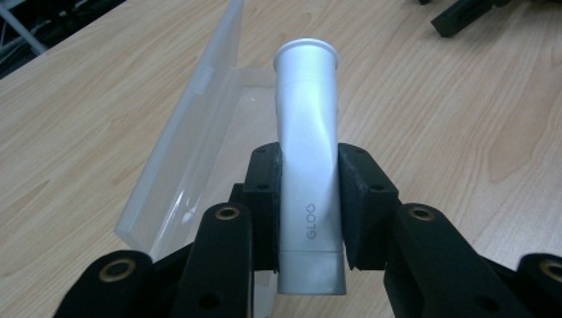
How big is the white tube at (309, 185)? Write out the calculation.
True size: about 9.2 cm
Edge pixels: (307, 38), (312, 293)
Apparent size = sqrt((312 - 307)^2 + (293 - 38)^2) = 255 px
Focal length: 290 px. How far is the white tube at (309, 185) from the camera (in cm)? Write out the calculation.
Distance from the camera = focal length * true size / apparent size = 290 * 9.2 / 255 = 10.5 cm
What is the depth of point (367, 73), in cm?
25.2
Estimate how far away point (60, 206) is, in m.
0.225
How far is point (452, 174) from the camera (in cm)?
19.1
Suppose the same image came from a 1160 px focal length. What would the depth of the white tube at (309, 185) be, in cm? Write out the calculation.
Distance from the camera = focal length * true size / apparent size = 1160 * 9.2 / 255 = 41.9 cm
